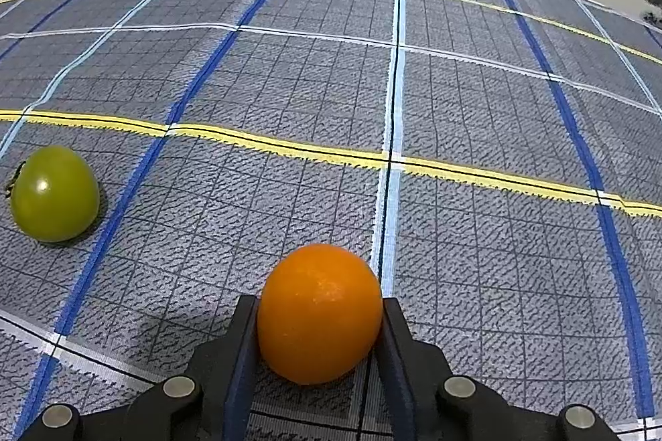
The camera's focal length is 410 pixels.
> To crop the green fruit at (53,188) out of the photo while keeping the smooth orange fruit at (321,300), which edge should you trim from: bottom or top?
top
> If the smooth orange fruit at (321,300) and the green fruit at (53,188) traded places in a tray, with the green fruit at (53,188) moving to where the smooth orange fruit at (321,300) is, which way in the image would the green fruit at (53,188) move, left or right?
right
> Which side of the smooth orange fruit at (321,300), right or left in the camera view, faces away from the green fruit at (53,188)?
right
